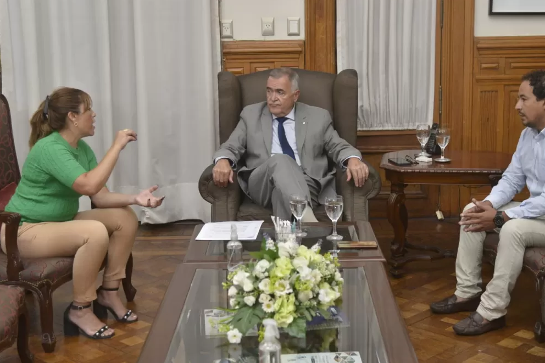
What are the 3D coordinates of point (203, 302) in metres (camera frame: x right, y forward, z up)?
(-0.21, 2.29, -0.37)

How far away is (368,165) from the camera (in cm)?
361

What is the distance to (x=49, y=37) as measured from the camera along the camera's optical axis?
4548 millimetres

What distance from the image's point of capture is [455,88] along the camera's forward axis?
15.0 ft

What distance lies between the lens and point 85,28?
453 cm

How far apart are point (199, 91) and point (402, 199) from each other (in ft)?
5.17

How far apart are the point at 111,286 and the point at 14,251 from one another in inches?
20.6

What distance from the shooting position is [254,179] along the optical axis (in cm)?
357

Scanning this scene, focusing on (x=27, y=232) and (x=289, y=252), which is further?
(x=27, y=232)

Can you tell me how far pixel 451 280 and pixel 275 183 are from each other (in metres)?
1.03

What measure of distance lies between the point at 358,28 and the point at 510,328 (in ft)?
6.91

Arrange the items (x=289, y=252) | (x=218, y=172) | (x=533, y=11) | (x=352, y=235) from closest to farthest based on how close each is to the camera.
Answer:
(x=289, y=252) → (x=352, y=235) → (x=218, y=172) → (x=533, y=11)

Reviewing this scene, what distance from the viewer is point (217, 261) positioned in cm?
262

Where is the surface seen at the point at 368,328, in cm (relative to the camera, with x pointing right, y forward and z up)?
(27, 207, -41)

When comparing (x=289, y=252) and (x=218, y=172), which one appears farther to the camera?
(x=218, y=172)

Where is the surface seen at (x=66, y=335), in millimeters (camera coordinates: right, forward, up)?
(-862, 3118, -643)

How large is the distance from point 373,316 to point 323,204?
1.49 metres

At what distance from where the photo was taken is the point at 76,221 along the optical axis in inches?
122

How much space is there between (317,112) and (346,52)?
2.51 feet

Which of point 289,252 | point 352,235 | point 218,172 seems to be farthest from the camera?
point 218,172

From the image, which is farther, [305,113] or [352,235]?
[305,113]

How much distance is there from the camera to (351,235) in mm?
2896

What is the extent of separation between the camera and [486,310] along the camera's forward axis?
3018mm
